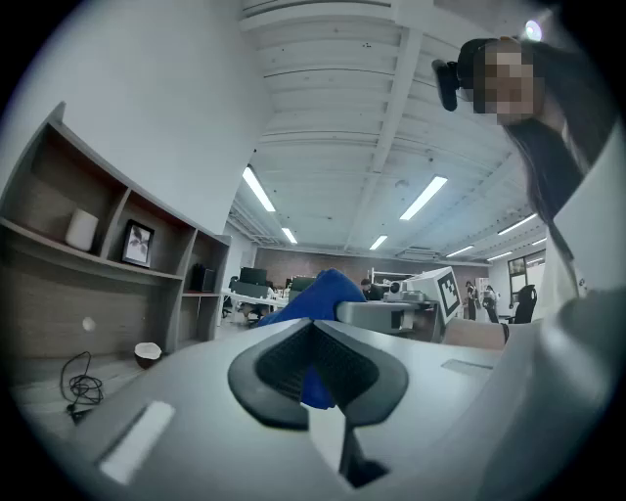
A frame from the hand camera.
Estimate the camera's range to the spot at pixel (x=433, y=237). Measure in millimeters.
3741 millimeters
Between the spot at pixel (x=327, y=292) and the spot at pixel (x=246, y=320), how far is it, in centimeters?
416.2 centimeters
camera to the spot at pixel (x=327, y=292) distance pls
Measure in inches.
6.5 inches
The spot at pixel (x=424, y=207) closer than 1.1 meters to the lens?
no
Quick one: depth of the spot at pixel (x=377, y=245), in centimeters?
417.3 centimeters
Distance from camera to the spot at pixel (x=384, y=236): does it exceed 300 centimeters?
yes
